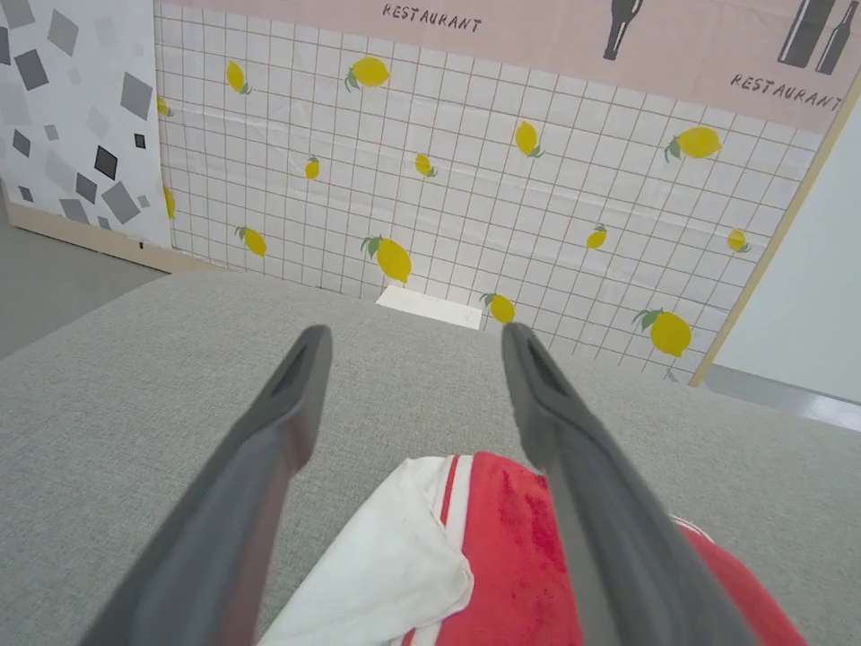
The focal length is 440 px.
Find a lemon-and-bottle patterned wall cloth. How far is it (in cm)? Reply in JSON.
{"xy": [531, 160], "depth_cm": 80.4}
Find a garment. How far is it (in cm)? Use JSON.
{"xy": [439, 571], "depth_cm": 20.4}
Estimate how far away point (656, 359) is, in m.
0.903
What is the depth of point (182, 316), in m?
0.387
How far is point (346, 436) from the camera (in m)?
0.279
